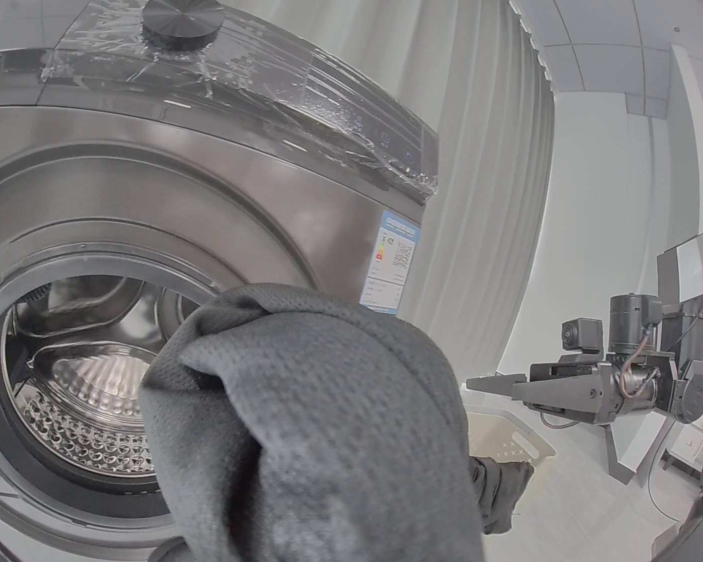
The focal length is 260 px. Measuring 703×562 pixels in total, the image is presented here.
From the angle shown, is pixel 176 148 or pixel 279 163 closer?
pixel 176 148

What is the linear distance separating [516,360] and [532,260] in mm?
904

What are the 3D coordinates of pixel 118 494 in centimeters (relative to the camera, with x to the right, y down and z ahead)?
(-29.0, 25.4, 17.9)

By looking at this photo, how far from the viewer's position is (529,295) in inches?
82.12

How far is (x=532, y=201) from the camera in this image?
1.77 meters

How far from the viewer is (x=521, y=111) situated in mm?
1385

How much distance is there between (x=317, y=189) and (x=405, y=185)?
105mm

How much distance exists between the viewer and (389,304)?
1.017 feet

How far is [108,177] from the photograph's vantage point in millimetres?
131

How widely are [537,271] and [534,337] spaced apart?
22.89 inches

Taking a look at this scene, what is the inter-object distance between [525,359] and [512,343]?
18.6 centimetres

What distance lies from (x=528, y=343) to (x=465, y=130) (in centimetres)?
187.4

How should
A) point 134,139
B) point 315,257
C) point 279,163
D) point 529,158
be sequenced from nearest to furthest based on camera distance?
point 134,139 < point 279,163 < point 315,257 < point 529,158

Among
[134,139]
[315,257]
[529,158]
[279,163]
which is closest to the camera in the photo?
[134,139]

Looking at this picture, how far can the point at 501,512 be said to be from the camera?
1.201 feet

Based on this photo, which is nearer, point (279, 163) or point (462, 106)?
point (279, 163)

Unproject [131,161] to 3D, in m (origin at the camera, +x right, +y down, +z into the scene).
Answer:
(-0.146, -0.088, 0.137)

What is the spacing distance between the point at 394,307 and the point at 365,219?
0.376ft

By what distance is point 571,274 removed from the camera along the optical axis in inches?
73.04

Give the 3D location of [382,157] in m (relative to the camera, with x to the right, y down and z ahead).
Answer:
(0.031, -0.119, 0.244)

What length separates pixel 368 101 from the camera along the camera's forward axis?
0.23m

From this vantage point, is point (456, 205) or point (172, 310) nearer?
point (172, 310)

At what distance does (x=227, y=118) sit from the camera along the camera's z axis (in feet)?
0.54
